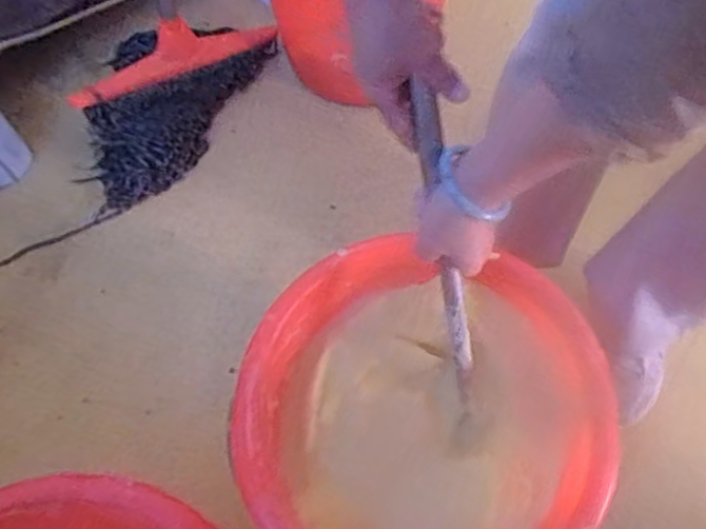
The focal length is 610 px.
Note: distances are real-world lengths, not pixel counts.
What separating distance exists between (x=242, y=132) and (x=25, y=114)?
12.86 inches

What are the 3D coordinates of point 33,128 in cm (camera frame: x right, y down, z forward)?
(-48.6, -21.4, 103.1)

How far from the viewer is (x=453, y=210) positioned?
47.1cm

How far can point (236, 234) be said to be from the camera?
939 millimetres

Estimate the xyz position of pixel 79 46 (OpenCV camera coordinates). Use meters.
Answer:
(-0.432, -0.355, 1.060)

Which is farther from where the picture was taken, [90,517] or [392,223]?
[392,223]

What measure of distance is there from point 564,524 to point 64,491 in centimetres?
41.1

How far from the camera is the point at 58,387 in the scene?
868 millimetres

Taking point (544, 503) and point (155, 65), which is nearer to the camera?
point (544, 503)

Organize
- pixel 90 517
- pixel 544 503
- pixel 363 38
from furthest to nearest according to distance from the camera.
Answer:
1. pixel 90 517
2. pixel 544 503
3. pixel 363 38

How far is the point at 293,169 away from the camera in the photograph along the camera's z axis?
0.979 meters

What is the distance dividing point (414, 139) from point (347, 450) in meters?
0.306

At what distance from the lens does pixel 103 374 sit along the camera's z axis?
858mm

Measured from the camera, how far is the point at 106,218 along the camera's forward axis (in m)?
0.950

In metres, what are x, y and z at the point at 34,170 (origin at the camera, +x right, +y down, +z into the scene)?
(-0.485, -0.148, 1.033)

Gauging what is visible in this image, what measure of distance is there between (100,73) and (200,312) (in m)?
0.492

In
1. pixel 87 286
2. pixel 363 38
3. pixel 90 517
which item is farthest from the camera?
pixel 87 286

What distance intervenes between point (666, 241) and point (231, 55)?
2.397 ft

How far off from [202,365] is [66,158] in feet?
1.475

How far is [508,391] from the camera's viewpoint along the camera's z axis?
0.612 meters

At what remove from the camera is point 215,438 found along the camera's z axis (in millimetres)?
823

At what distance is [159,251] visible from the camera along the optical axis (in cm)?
92.9

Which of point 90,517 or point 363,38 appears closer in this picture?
point 363,38
